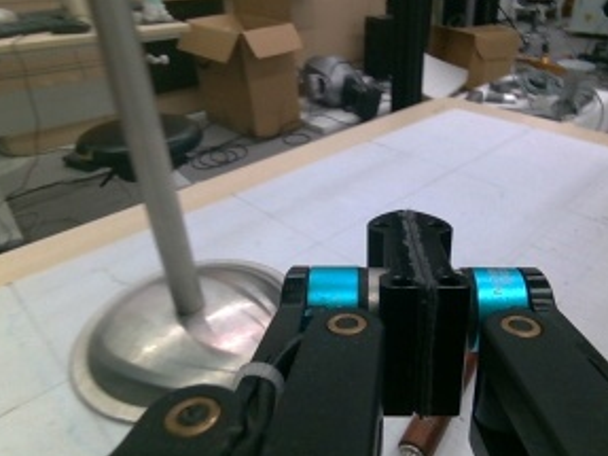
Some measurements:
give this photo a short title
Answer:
robot gripper over a white worktable
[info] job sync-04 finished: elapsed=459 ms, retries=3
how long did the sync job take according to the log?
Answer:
it took 459 ms.
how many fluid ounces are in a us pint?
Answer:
there are 16 fluid ounces in a us pint.
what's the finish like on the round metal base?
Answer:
smooth and shiny
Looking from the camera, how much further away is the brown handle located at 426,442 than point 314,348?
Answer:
~6.3 inches.
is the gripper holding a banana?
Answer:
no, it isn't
